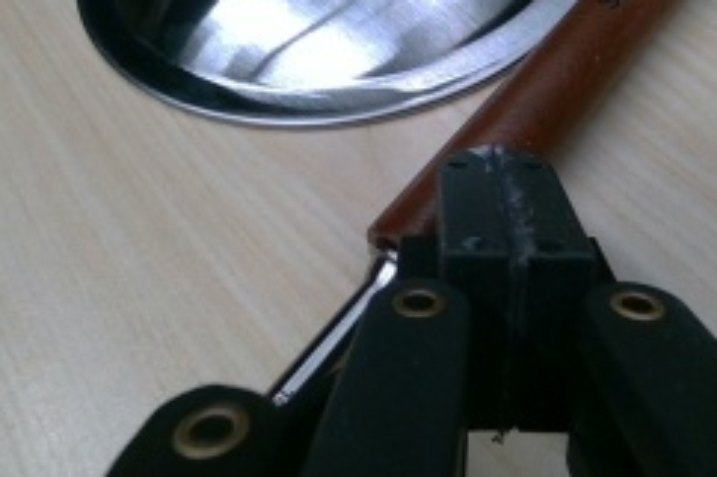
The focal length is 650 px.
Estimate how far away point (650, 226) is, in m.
0.124
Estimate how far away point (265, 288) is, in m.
0.123
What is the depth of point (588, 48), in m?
0.130
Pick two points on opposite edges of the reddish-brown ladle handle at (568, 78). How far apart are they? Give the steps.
True size ≈ 1.6 cm
Opposite edges: (536, 49), (593, 101)
Size in the image = sqrt((593 - 536)^2 + (101 - 49)^2) = 77 px
